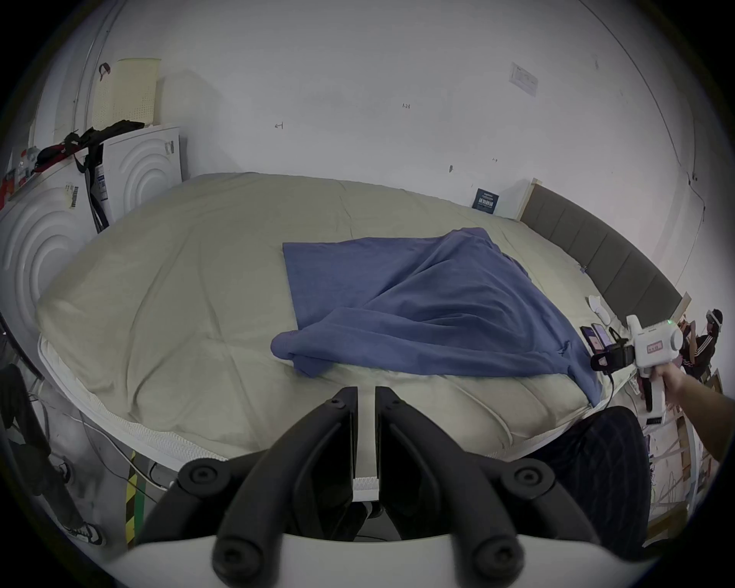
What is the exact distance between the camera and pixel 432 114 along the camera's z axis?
865 millimetres

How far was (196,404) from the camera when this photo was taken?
166 mm

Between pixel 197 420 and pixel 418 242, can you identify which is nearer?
pixel 197 420

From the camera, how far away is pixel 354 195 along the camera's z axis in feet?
2.556

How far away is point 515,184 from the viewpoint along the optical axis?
1101 mm

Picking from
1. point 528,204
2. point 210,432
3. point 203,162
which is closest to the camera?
point 210,432

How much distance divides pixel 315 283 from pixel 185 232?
0.390m

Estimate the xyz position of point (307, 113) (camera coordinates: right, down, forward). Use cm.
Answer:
(-31.3, -93.9, 83.7)

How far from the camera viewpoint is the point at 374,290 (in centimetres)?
35.8

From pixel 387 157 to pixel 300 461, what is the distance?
1265mm

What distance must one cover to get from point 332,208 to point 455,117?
960 millimetres

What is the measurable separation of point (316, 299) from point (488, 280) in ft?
1.228

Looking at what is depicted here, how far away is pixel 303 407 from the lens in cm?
19.9

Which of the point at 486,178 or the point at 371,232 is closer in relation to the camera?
the point at 371,232

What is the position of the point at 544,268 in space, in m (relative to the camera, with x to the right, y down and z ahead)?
(0.664, -0.099, 0.638)

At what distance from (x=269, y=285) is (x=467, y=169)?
1.286 meters

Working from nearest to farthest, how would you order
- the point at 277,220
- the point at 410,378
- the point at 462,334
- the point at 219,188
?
the point at 410,378 → the point at 462,334 → the point at 277,220 → the point at 219,188

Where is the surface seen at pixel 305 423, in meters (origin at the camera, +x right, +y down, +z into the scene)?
(-0.024, 0.050, 0.073)

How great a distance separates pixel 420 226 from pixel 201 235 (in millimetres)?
597

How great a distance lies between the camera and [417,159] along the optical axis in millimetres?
1038

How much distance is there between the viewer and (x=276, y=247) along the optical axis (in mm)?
404

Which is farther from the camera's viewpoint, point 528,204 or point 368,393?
point 528,204

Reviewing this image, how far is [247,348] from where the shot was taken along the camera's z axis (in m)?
0.233
